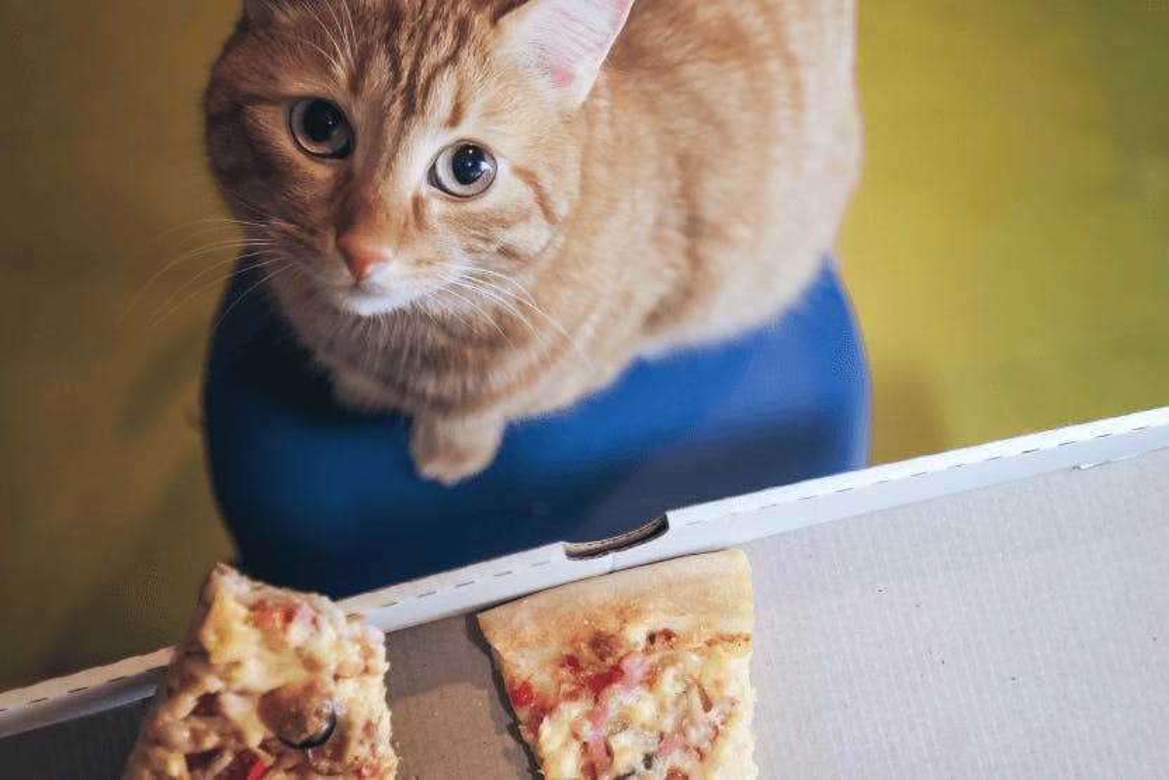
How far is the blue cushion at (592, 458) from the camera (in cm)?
61.2
